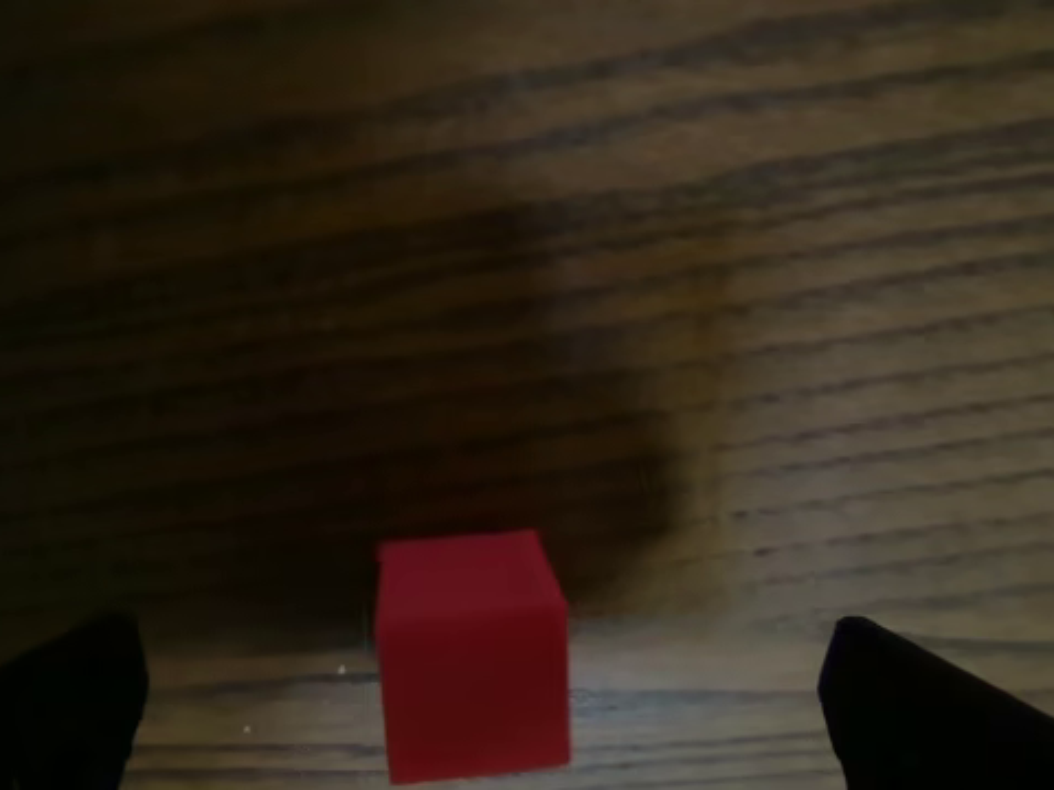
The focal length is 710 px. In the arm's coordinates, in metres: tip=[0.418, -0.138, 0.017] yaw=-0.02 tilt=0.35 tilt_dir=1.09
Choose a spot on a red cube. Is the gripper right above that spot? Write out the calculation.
Red cube: at (473, 655)
Where the gripper would land: (475, 660)
Error right in the picture ≈ 0.000 m
Error up in the picture ≈ 0.002 m
Picture right, in the arm's axes = (cos(yaw), sin(yaw)) = (cos(-0.02), sin(-0.02)) = (1.000, -0.020)
Picture up, in the arm's axes = (-sin(yaw), cos(yaw)) = (0.020, 1.000)
Move = error right × picture right + error up × picture up = 0.000 × (1.000, -0.020) + 0.002 × (0.020, 1.000) = (0.000, 0.002) m
Target = tip + move = (0.418, -0.138) + (0.000, 0.002) = (0.418, -0.136) m
Length of the move = √(0.000² + 0.002²) = 0.002 m
Lined up (within 0.02 m)? 0.002 < 0.02, so yes
